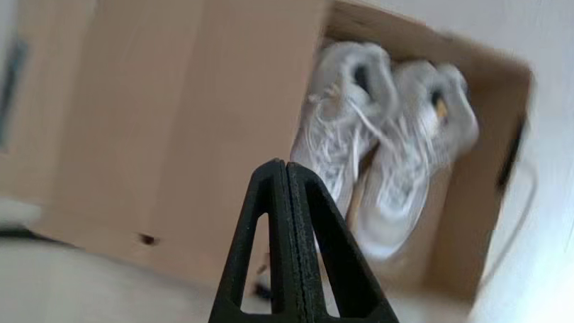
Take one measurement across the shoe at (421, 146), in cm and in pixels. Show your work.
Real size ≈ 28.4 cm
Edges: (385, 258), (448, 65)
Apparent size = √((448 - 385)² + (258 - 65)²) = 203 px
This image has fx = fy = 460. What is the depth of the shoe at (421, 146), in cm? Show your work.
Depth = focal length × real size / apparent size = 460 × 28.4 / 203 = 64.4 cm
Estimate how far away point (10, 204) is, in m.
0.652
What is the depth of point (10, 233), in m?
0.655
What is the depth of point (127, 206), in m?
0.637
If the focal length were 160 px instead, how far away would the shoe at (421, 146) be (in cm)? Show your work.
Depth = focal length × real size / apparent size = 160 × 28.4 / 203 = 22.4 cm
